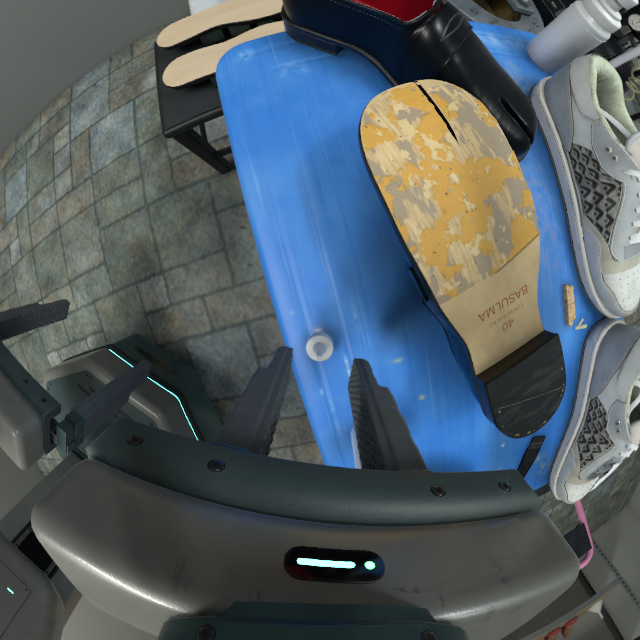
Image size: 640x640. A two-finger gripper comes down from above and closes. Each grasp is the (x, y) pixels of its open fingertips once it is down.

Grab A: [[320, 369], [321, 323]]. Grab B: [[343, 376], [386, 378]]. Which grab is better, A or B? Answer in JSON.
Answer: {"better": "A", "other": "misses"}

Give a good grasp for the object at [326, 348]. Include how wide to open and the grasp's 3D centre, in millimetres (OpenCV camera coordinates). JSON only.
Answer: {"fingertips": [[294, 345], [345, 348]], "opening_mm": 44, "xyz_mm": [0, 23, 250]}

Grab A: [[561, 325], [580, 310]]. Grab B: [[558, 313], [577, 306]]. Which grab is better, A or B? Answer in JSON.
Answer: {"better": "B", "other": "blocked"}

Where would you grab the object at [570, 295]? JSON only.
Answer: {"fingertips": [[557, 314], [576, 299]]}

